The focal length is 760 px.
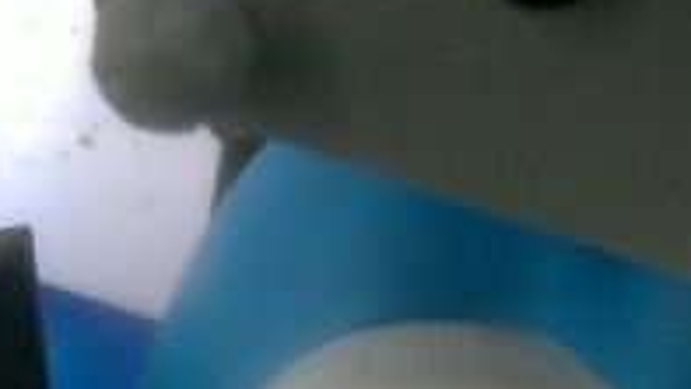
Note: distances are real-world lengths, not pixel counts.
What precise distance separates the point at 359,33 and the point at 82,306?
34.5 centimetres

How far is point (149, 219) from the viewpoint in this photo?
365 mm

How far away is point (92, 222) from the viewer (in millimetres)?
366

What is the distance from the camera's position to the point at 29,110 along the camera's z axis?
357 mm

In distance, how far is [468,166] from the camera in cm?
4.4

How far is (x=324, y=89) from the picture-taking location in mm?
43

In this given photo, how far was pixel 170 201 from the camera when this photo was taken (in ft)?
1.191

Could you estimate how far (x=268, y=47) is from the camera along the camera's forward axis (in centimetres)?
4.2

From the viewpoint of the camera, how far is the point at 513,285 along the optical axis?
0.067 meters

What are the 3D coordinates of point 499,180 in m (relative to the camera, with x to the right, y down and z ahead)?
(0.009, -0.001, 0.044)

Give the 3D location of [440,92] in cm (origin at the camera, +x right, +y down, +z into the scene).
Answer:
(0.5, -0.6, 4.2)

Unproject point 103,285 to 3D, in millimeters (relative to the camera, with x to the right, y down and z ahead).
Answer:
(-121, 45, 372)

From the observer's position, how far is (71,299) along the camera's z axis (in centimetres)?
36.1
